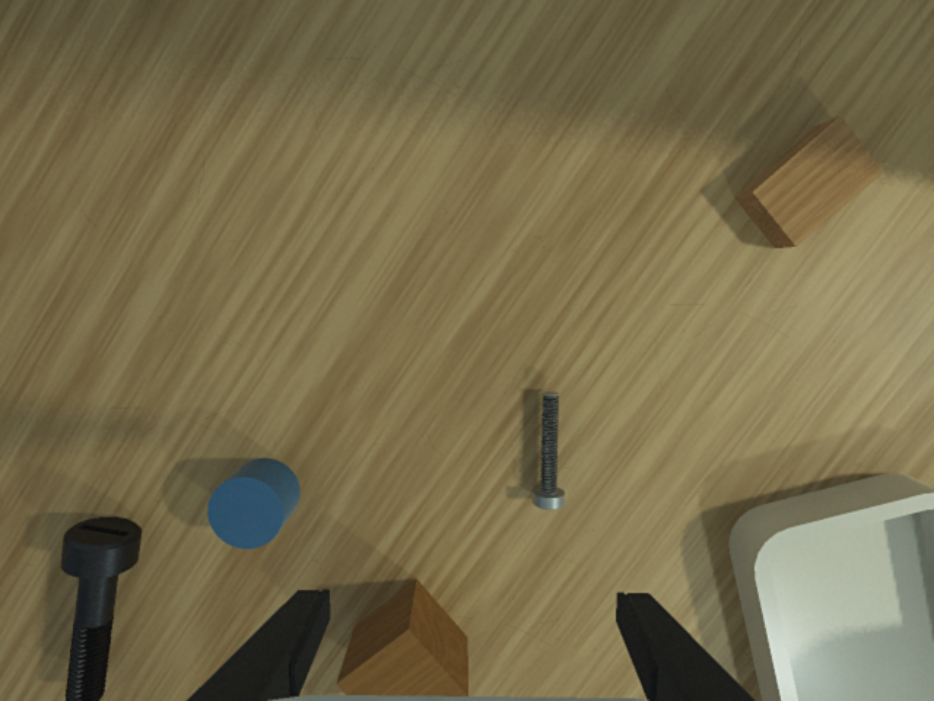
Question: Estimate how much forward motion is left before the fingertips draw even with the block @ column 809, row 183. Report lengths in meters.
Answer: 0.13 m

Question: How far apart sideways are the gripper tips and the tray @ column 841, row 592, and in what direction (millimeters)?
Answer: right by 180 mm

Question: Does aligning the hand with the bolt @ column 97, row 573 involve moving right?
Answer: no

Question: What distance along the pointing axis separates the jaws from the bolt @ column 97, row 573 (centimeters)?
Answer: 11 cm

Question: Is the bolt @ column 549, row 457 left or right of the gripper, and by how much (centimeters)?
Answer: right by 3 cm

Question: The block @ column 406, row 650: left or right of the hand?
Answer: left

